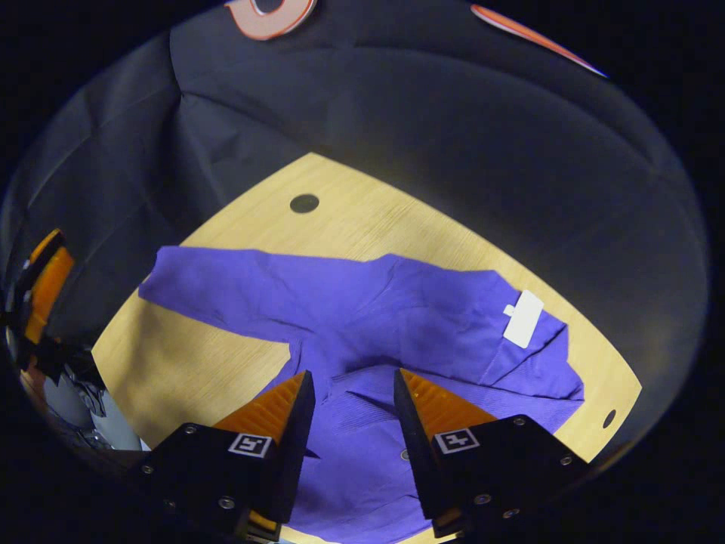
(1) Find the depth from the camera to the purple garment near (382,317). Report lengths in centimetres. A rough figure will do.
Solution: 33
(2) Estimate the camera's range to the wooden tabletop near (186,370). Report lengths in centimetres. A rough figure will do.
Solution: 29
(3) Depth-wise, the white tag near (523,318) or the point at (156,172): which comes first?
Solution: white tag near (523,318)
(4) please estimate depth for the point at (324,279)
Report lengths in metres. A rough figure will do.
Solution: 0.36
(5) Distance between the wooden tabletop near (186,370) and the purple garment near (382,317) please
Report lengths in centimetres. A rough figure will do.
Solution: 34
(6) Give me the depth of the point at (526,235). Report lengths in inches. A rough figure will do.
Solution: 12
